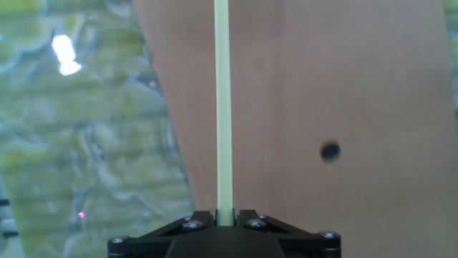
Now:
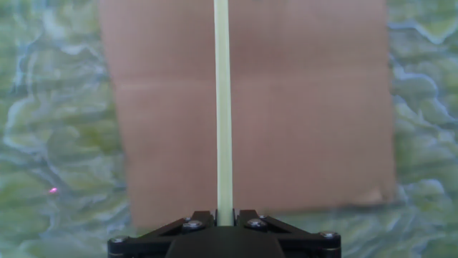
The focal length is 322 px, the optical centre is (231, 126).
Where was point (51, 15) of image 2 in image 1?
[105, 169]
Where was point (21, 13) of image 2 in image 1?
[78, 166]
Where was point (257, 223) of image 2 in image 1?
on the gripper
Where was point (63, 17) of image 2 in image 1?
[115, 171]
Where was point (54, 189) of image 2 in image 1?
out of view
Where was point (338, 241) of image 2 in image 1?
on the gripper
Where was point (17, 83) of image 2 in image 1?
[73, 223]
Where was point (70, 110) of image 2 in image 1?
hidden
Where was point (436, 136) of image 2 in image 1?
out of view
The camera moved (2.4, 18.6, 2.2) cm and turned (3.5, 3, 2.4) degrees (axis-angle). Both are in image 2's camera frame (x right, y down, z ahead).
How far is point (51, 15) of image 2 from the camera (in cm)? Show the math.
In image 1: (105, 169)
Lens distortion: small
With the camera's turn undone = (105, 169) rotated by (-3.5, -3, -2.4) degrees = (86, 196)
Disparity in y = 196 - 15 = 181 px
Pixels from centre = 196 - 126 = 70 px
Depth = (focal length × move down - pixels from centre × move ahead) / disparity = (322 × 18.6 - 70 × 2.2) / 181 = (5989.2 - 154) / 181 = 5835.2 / 181 = 32.2 cm
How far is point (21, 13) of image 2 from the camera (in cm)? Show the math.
In image 1: (78, 166)
Lens distortion: small
With the camera's turn undone = (78, 166) rotated by (-3.5, -3, -2.4) degrees = (57, 195)
Disparity in y = 195 - 13 = 182 px
Pixels from centre = 195 - 126 = 69 px
Depth = (focal length × move down - pixels from centre × move ahead) / disparity = (322 × 18.6 - 69 × 2.2) / 182 = (5989.2 - 151.8) / 182 = 5837.4 / 182 = 32.1 cm
